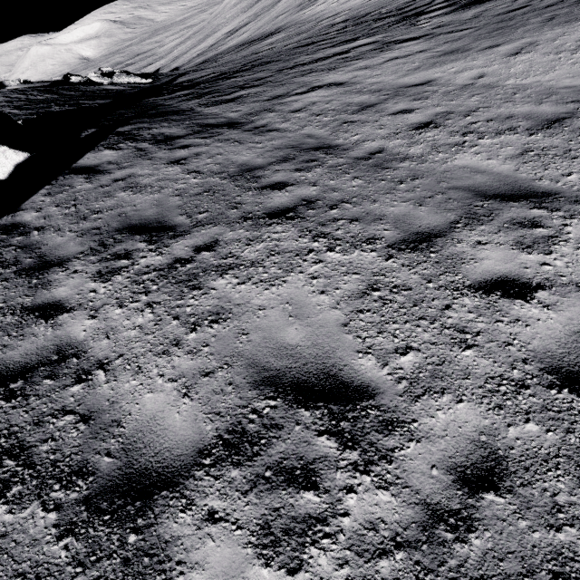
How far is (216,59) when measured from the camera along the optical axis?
30094 mm

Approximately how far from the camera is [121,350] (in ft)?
11.4

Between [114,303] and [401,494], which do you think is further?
[114,303]

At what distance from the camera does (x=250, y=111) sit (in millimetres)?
9852

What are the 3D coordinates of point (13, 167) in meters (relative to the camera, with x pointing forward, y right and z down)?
(7.78, -7.43, -3.29)

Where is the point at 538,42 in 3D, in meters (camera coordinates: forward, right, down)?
(7.59, 6.51, -6.49)

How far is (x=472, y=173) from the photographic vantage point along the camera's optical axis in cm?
492

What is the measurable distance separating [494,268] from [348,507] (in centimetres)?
301

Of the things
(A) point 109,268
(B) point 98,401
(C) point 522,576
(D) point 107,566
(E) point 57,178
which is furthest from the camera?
(E) point 57,178

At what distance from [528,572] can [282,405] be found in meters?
1.97

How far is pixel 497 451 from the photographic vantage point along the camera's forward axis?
7.52 ft

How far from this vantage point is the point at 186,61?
49312mm

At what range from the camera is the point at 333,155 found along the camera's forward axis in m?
6.32

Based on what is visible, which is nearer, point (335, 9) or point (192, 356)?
point (192, 356)

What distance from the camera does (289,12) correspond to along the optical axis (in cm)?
3222

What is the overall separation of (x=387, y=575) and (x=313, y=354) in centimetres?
172

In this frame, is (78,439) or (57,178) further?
(57,178)

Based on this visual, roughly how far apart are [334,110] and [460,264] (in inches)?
267

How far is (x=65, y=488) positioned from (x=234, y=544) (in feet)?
5.24

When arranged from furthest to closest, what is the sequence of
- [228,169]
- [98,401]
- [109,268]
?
1. [228,169]
2. [109,268]
3. [98,401]

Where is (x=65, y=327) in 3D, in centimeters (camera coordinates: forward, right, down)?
(384, -297, 50)

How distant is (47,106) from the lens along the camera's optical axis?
15.2m

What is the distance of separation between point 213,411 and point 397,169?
5.13 meters
